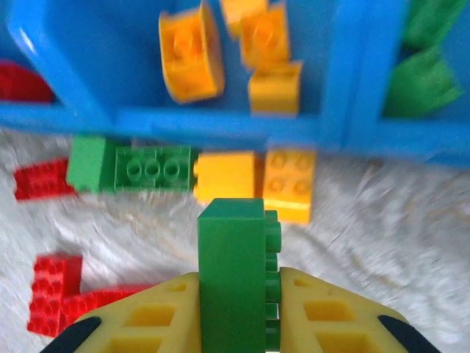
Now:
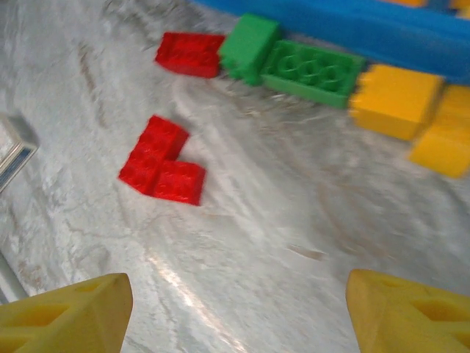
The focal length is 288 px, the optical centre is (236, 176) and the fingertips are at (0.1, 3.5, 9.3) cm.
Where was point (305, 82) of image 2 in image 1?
[155, 182]
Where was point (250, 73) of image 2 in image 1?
[106, 187]
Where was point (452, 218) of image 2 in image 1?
[316, 259]
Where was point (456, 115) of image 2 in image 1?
[280, 177]
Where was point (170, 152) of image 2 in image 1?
[67, 287]
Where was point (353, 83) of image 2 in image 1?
[192, 173]
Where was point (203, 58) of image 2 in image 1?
[60, 184]
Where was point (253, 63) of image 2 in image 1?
[101, 183]
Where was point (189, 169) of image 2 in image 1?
[87, 300]
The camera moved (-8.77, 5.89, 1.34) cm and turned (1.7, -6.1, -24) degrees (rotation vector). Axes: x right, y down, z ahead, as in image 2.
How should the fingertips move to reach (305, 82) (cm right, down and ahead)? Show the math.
Match in image 1: (155, 182)
Lens distortion: small
Without the rotation = (155, 182) rotated by (-1.7, 6.1, 24) degrees = (189, 164)
Parallax in x = 189 - 305 = -116 px
Pixels from centre = 189 - 236 = -47 px
Depth = (focal length × move right - pixels from centre × move ahead) / parallax = (288 × (-8.77) - (-47) × 1.34) / (-116) = (-2525.76 - (-62.98)) / (-116) = -2462.78 / (-116) = 21.2 cm
Right of the camera = (x - centre x) × depth / focal length = (305 - 236) × 21.2 / 288 = 5.1 cm
Down from the camera = (y - centre y) × depth / focal length = (82 - 176) × 21.2 / 288 = -6.9 cm
From the fingertips = (right, down, depth) - fingertips = (5.1, -6.9, 21.2) - (0.1, 3.5, 9.3) = (5.0, -10.4, 11.9) cm
Would the fingertips close on that exact spot? no
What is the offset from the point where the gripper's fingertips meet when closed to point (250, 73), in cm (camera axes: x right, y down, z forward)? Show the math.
Match in image 1: (106, 187)
Lens distortion: small
Without the rotation = (106, 187) rotated by (-1.7, 6.1, 24) degrees = (145, 149)
Parallax in x = 145 - 250 = -105 px
Pixels from centre = 145 - 236 = -91 px
Depth = (focal length × move right - pixels from centre × move ahead) / parallax = (288 × (-8.77) - (-91) × 1.34) / (-105) = (-2525.76 - (-121.94)) / (-105) = -2403.82 / (-105) = 22.9 cm
Right of the camera = (x - centre x) × depth / focal length = (250 - 236) × 22.9 / 288 = 1.1 cm
Down from the camera = (y - centre y) × depth / focal length = (73 - 176) × 22.9 / 288 = -8.2 cm
From the fingertips = (right, down, depth) - fingertips = (1.1, -8.2, 22.9) - (0.1, 3.5, 9.3) = (1.0, -11.7, 13.6) cm
Would the fingertips close on that exact spot? no
